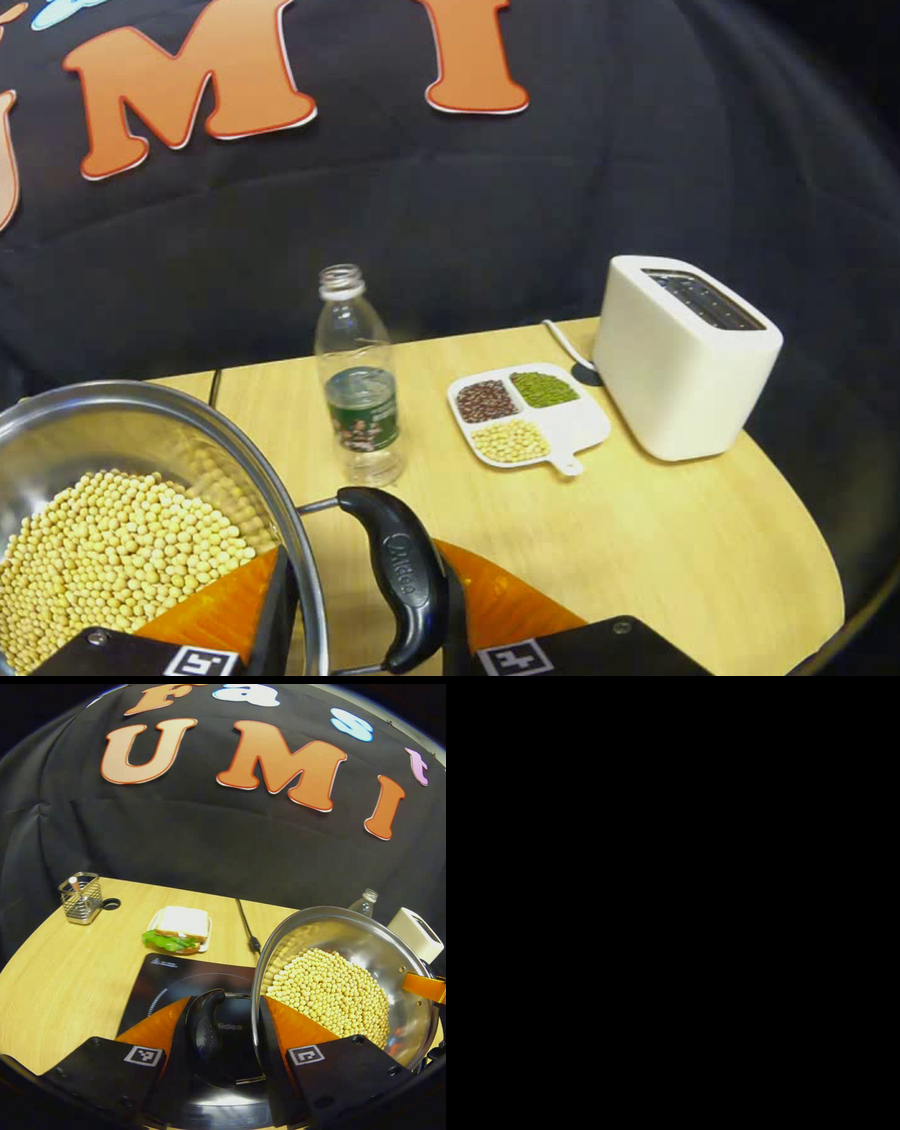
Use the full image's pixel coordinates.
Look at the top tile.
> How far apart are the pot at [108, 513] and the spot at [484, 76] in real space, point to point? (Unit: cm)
~67.9 centimetres.
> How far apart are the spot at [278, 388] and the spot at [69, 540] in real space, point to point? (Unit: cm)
~37.8 centimetres.
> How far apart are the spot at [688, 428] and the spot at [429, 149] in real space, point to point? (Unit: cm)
~50.0 centimetres.
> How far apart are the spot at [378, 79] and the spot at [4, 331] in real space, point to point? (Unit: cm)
~79.0 centimetres.
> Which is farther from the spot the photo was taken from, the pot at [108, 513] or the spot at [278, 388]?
The spot at [278, 388].
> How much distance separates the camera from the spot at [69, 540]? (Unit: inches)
~4.7 inches.
